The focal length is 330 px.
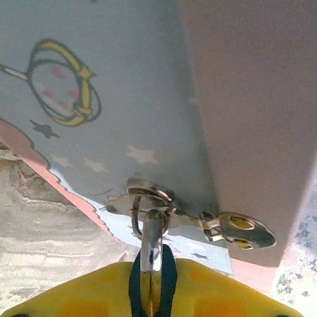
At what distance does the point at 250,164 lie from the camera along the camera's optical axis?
6.5 cm

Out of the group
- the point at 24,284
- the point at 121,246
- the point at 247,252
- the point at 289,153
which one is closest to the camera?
the point at 289,153

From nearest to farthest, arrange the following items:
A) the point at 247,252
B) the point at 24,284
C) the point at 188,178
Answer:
the point at 188,178
the point at 247,252
the point at 24,284

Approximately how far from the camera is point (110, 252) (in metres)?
0.187

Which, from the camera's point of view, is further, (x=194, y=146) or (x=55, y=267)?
(x=55, y=267)

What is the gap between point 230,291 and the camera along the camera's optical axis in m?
0.073

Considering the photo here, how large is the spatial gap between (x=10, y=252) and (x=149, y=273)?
2.53 inches

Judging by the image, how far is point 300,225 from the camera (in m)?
0.647

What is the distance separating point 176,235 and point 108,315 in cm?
5.0

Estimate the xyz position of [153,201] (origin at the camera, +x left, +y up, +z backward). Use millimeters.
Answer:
(1, -12, -94)

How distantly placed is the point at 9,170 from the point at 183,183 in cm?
6.1

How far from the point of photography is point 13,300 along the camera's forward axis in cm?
12.5

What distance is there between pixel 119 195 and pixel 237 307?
0.050 m

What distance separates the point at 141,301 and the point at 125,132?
0.127ft

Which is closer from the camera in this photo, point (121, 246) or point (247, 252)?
point (247, 252)

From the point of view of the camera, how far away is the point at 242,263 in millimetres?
114

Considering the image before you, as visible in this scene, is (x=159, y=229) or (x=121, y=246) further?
(x=121, y=246)

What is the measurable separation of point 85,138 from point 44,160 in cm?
2.9

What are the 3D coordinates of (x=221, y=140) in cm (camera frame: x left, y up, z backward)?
(-1.2, 0.3, -6.3)

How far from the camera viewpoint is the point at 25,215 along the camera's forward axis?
11.9 centimetres

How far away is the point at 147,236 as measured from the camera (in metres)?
0.085

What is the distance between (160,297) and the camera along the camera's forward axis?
0.249 feet

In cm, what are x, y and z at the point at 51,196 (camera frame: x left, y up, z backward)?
(4.3, -1.5, -12.9)
